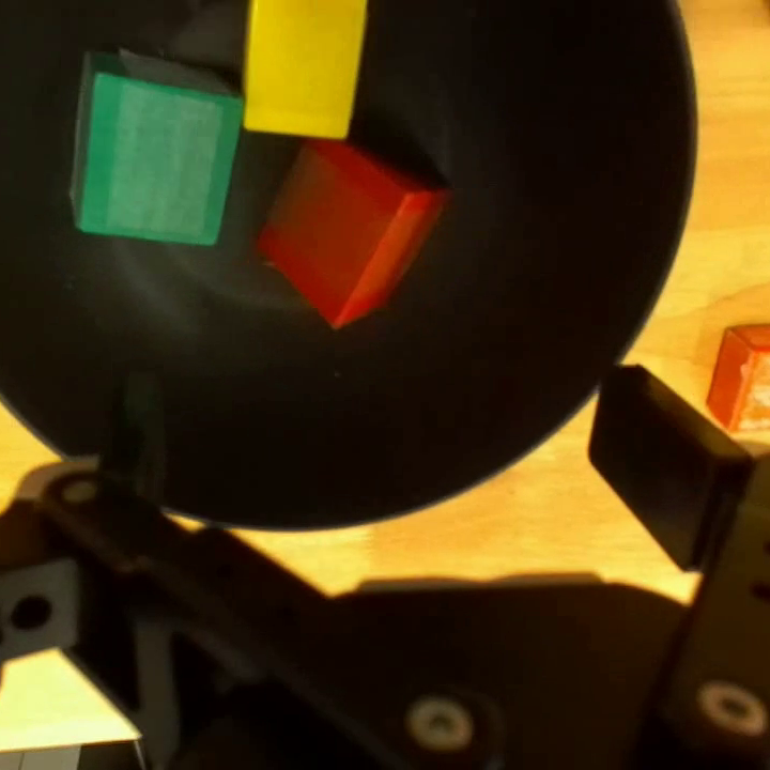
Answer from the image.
> Distance of the green block at (159,155) from the lens? Round it.
8 inches
> More than 4 inches wide: is that true of the red block at (348,231)?
No
> Measure the straight-line distance from the red block at (348,231) to the yellow block at (305,64). Round it.
2 inches
